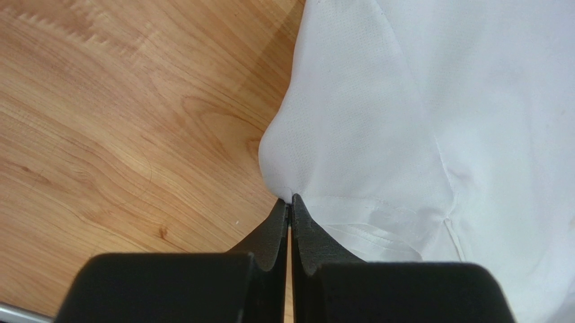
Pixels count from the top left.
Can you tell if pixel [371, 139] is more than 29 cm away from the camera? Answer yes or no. no
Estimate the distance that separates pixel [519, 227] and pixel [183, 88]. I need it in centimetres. approx. 29.5 cm
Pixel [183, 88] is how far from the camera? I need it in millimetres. approx. 155 mm
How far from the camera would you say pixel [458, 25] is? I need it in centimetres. approx. 17.8 cm
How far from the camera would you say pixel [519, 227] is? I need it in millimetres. approx. 256 mm
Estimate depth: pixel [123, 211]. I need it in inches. approx. 6.7 in
